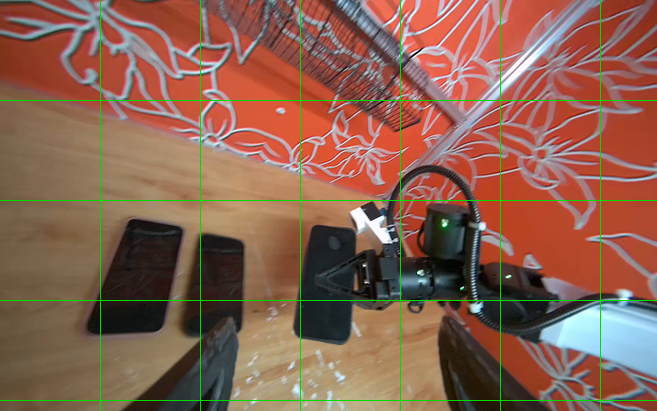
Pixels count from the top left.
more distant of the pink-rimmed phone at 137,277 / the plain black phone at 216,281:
The plain black phone
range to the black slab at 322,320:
0.297 m
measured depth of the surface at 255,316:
0.356 m
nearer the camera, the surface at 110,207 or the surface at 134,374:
The surface at 134,374
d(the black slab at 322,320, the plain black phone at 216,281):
0.171 m
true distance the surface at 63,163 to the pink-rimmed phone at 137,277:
0.204 m
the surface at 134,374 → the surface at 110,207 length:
0.215 m
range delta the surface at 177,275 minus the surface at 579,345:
0.088 m
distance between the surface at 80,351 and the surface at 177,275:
0.109 m
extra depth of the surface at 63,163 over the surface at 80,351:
0.098 m
